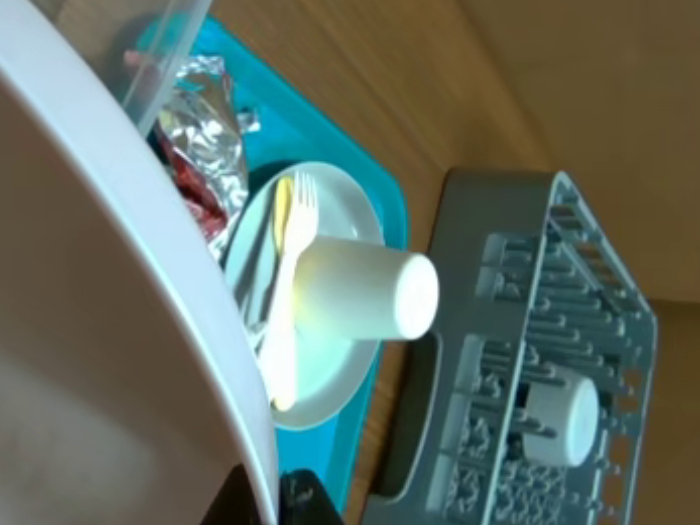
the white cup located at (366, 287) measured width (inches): 2.5
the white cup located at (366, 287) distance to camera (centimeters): 43.0
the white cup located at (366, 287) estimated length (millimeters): 97
